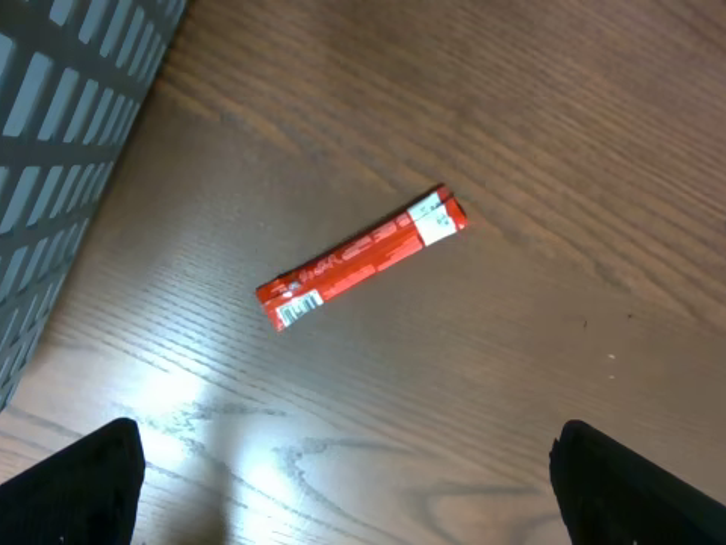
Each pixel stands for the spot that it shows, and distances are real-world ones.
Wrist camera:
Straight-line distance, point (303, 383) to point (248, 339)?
2.1 in.
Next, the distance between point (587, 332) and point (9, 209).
15.3 in.
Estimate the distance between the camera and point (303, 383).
14.6 in.
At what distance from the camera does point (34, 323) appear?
10.9 in.
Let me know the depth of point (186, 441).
14.4 in.
